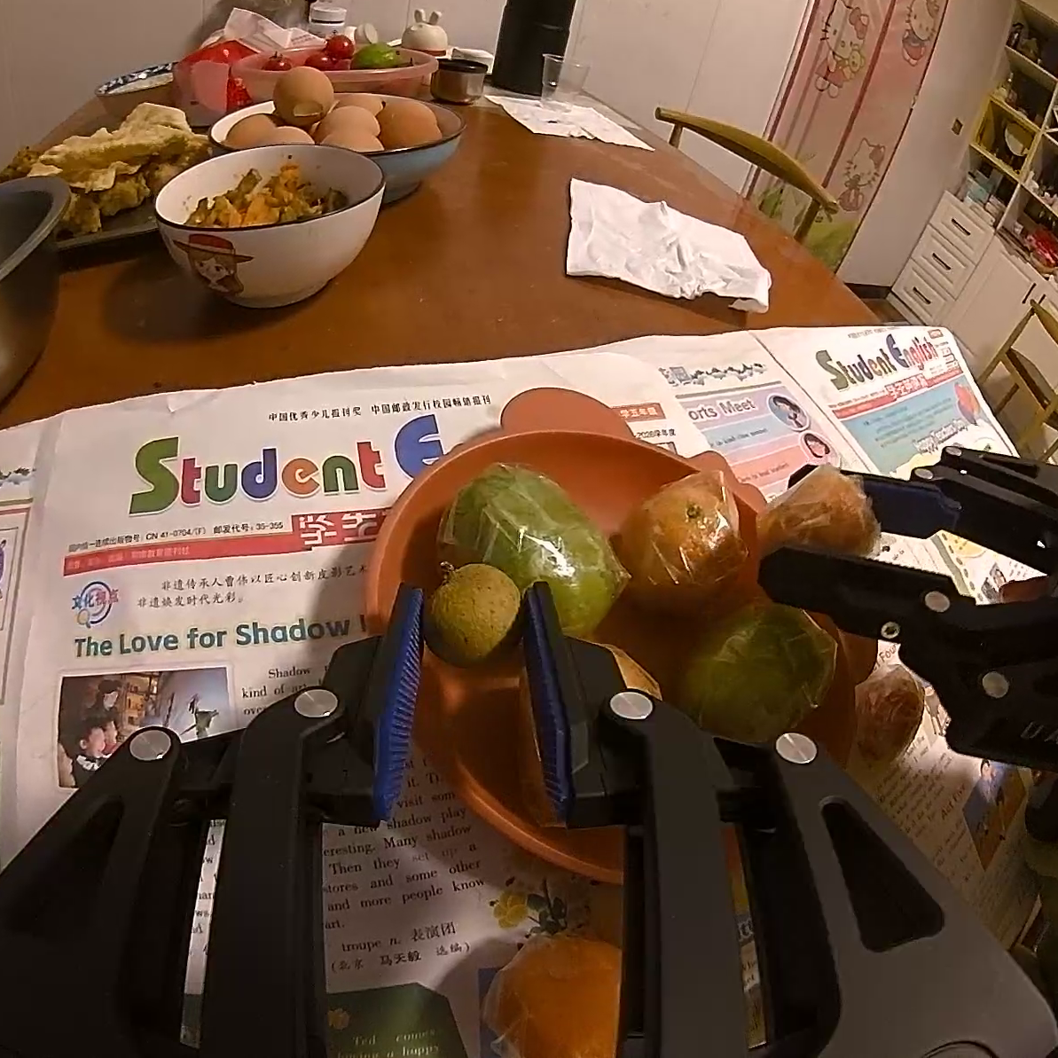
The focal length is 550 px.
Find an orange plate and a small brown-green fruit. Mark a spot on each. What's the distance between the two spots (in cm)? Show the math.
Orange plate: pixel (468, 711), depth ≈ 13.7 cm
Small brown-green fruit: pixel (473, 615), depth ≈ 11.0 cm
Offset across the image ≈ 3.5 cm
Depth offset = 13.7 − 11.0 = 2.7 cm
Total distance = √(offset across the image² + depth offset²) = √(3.5² + 2.7²) = 4.4 cm
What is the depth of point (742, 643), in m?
0.127
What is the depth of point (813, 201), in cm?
87.1
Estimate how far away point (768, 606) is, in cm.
13.5
